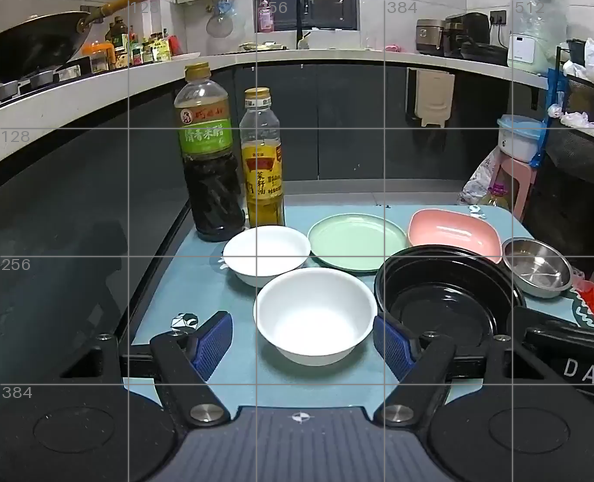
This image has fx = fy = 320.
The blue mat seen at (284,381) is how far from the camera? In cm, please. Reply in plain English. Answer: Close to 27.0 centimetres.
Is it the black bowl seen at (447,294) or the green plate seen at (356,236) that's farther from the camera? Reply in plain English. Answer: Probably the green plate.
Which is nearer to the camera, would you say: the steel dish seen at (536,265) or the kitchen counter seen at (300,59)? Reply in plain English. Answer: Pretty sure it's the steel dish.
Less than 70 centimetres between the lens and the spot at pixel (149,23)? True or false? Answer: false
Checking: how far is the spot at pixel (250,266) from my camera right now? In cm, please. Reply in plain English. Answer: About 39.2 centimetres.
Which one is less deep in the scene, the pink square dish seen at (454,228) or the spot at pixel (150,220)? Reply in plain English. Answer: That would be the pink square dish seen at (454,228).
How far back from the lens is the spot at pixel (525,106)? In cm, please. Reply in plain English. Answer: It's 118.5 centimetres away.
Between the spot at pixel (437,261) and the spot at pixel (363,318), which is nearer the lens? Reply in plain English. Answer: That's the spot at pixel (363,318).
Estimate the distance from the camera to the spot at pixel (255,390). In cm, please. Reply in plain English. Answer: Around 26.3 centimetres.
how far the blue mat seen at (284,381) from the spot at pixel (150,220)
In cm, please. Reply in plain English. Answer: It comes to 44.2 centimetres.
